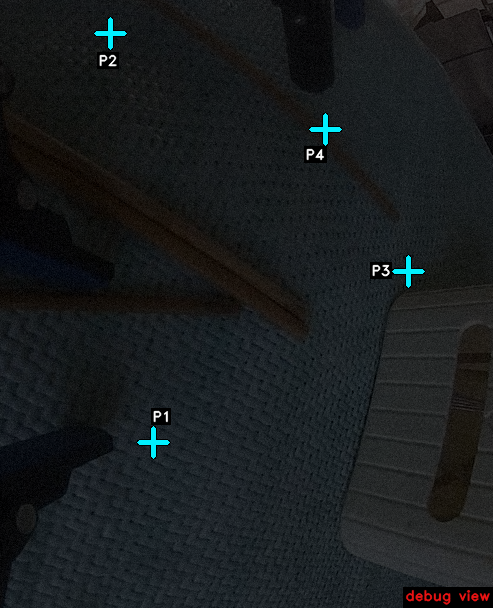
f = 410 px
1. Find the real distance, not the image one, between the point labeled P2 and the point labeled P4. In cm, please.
12.8cm
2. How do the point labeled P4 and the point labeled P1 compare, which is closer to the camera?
the point labeled P1
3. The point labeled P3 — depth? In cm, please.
25.6cm
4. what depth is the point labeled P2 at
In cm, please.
13.5cm
